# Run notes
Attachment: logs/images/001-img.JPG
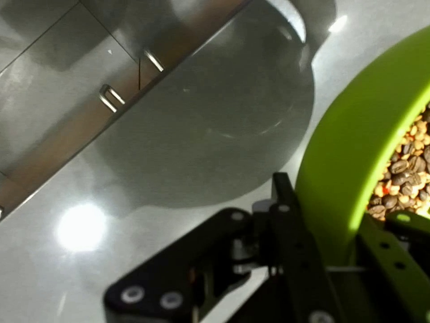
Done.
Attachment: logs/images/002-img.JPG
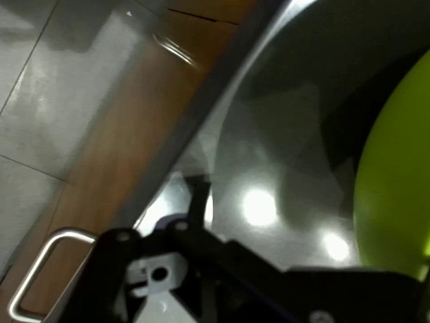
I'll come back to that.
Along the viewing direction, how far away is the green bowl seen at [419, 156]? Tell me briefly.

Depth: 10.7 cm.

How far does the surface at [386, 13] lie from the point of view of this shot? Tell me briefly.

Approximately 14.6 cm.

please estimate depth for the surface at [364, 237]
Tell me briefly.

It's 13.2 cm away.

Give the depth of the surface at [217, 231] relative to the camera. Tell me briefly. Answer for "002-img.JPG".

17.8 cm or so.

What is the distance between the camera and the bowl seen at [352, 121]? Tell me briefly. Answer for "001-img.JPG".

I'd say 11.5 cm.

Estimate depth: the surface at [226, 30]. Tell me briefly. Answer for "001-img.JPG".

The depth is 29.0 cm.

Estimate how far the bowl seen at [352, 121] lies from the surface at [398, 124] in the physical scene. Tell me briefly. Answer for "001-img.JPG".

Close to 2.0 cm.

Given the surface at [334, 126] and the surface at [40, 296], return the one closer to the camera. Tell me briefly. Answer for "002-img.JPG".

I'd say the surface at [334, 126].

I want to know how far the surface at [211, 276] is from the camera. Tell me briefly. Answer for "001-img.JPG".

The depth is 10.4 cm.

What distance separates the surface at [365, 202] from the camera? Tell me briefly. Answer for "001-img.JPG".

The depth is 10.0 cm.

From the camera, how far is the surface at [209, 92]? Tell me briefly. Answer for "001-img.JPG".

30.7 cm.

